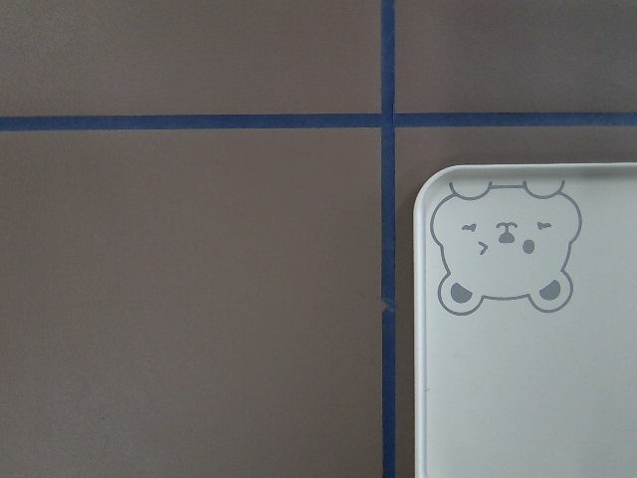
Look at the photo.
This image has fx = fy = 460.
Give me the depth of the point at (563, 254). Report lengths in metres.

Approximately 0.345 m.

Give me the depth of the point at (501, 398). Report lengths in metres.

Approximately 0.351 m.

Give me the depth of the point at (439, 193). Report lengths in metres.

Approximately 0.338 m.

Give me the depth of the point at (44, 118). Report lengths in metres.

Approximately 0.328 m.

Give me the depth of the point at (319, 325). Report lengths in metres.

Approximately 0.344 m.

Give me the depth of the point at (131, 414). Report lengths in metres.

Approximately 0.345 m.

